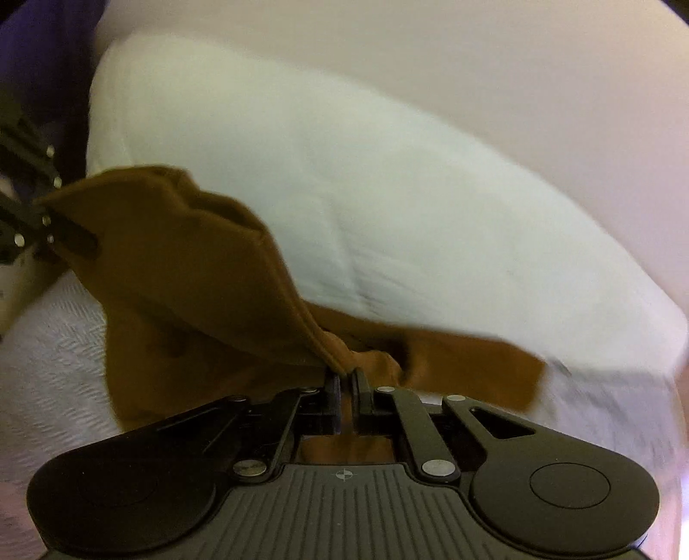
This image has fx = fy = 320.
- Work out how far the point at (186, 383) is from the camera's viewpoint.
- 130 millimetres
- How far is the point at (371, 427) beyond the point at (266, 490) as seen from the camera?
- 37 millimetres
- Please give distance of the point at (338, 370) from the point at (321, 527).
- 79 millimetres
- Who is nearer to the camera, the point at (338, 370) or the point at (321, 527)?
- The point at (321, 527)
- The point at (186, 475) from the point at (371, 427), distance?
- 55 millimetres
